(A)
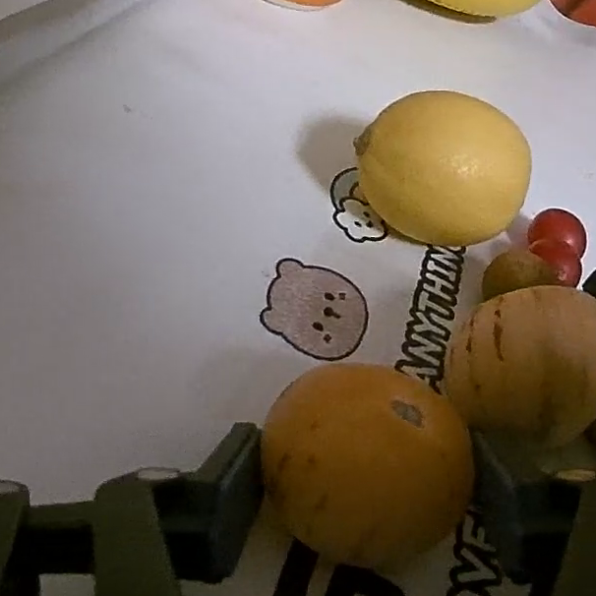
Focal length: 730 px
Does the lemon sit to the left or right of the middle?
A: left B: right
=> B
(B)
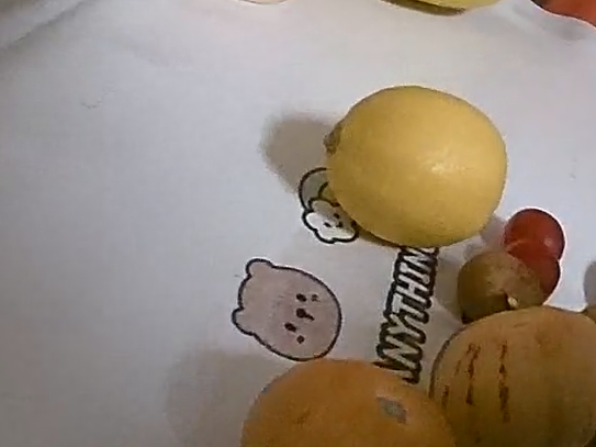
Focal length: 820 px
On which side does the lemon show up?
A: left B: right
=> B
